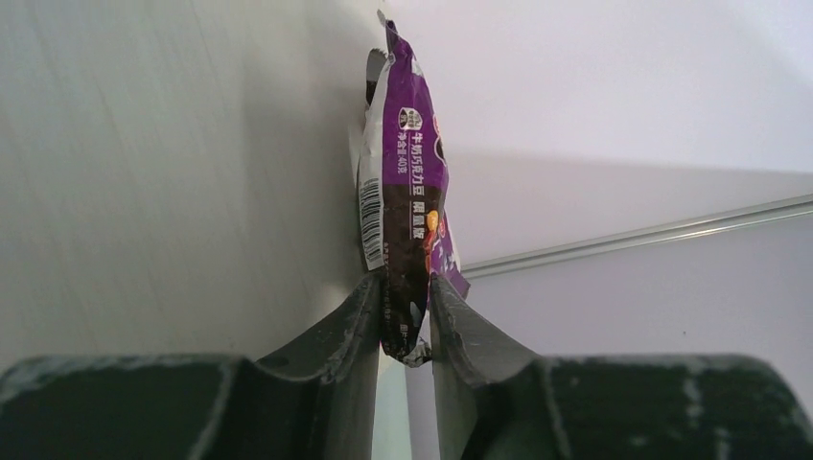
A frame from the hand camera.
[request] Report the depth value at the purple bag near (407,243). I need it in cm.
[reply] Looks like 13.3 cm.
